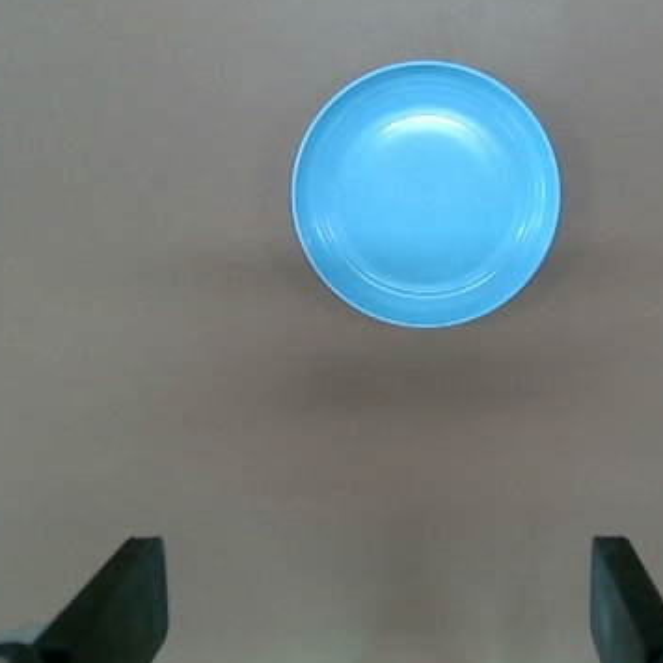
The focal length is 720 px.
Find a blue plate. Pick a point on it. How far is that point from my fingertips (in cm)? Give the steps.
Where the fingertips would meet: at (381, 553), depth ≈ 16.4 cm
Blue plate: at (425, 194), depth ≈ 55.0 cm
Forward = object depth - fingertip depth = 55.0 - 16.4 = 38.6 cm
Right of the fingertips ≈ 0.9 cm
Down from the fingertips ≈ -12.7 cm
Straight-line distance = √(forward² + right² + down²) = √(38.6² + 0.9² + (-12.7)²) = 40.6 cm
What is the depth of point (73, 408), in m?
0.596
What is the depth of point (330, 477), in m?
0.613
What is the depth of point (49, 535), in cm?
62.3
